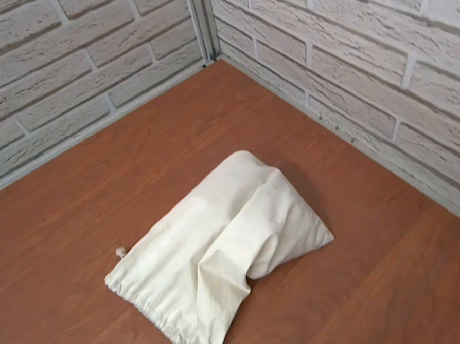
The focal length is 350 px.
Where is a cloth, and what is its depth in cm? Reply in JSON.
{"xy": [242, 224], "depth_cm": 40.2}
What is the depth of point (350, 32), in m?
0.489
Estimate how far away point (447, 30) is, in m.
0.384
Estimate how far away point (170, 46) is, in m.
0.738
